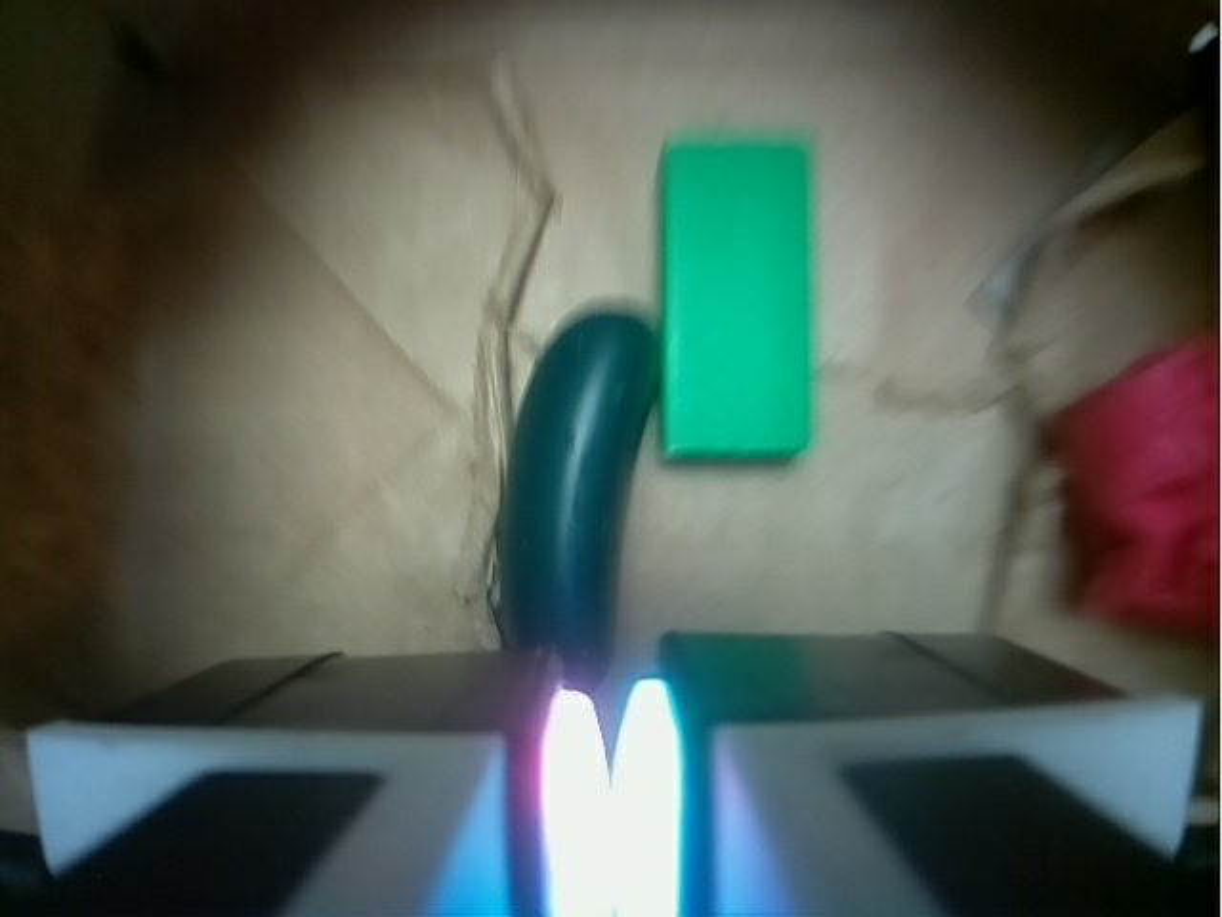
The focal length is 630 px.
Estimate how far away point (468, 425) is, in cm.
13.4
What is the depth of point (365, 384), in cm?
13.6
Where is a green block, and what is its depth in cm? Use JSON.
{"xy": [736, 191], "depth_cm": 12.0}
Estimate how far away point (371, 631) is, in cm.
13.5
